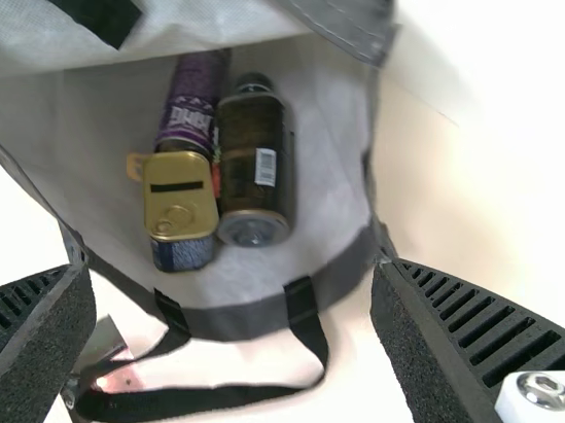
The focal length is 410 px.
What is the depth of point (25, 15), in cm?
18.2
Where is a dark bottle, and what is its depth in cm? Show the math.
Position in the image: (255, 164)
Edges: (220, 160), (288, 159)
Size in pixels = √((288 − 220)² + (160 − 159)²) = 68 px
True size ≈ 5.5 cm
Depth = focal length × true size ÷ size in pixels = 410 × 5.5 ÷ 68 = 33.2 cm
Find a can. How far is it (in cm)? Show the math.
Position in the image: (180, 201)
Edges: (179, 151), (182, 270)
Size in pixels = √((182 − 179)² + (270 − 151)²) = 119 px
True size ≈ 10.1 cm
Depth = focal length × true size ÷ size in pixels = 410 × 10.1 ÷ 119 = 34.8 cm
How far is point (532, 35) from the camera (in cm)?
29.8
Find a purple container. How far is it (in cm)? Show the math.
Position in the image: (196, 87)
Edges: (167, 95), (216, 104)
Size in pixels = √((216 − 167)² + (104 − 95)²) = 50 px
True size ≈ 4.9 cm
Depth = focal length × true size ÷ size in pixels = 410 × 4.9 ÷ 50 = 40.2 cm
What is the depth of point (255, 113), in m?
0.343
